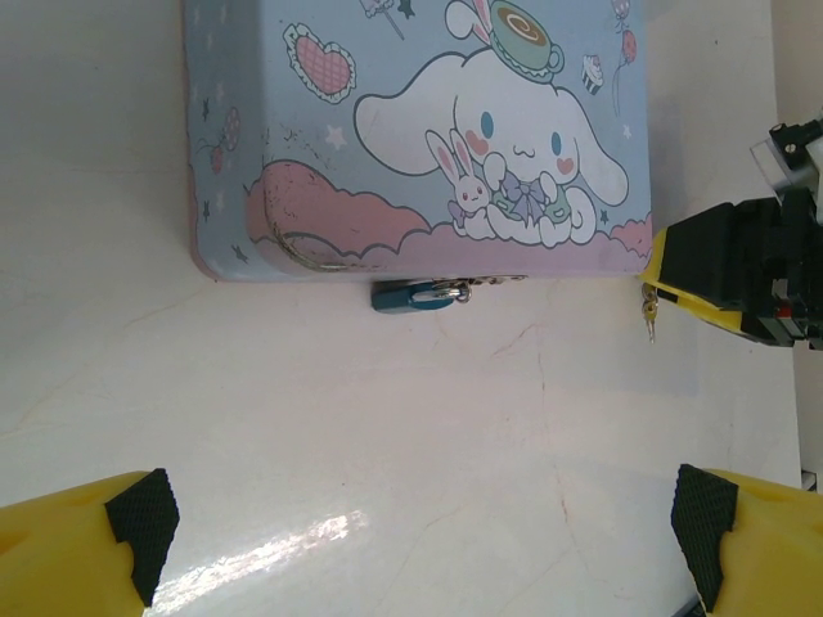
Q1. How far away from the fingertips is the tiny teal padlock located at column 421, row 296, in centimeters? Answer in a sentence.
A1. The tiny teal padlock located at column 421, row 296 is located 10.8 cm from the end effector's fingertips.

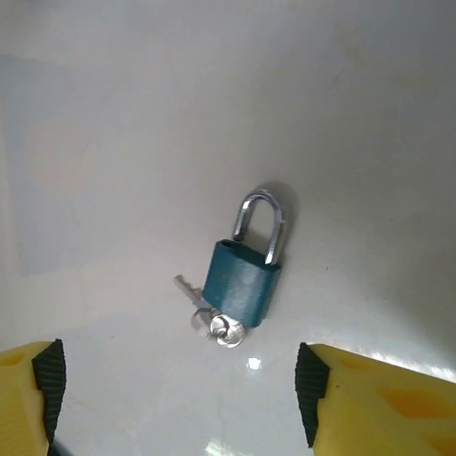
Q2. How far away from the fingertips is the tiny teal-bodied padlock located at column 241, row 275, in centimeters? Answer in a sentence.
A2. The tiny teal-bodied padlock located at column 241, row 275 is located 4.7 cm from the end effector's fingertips.

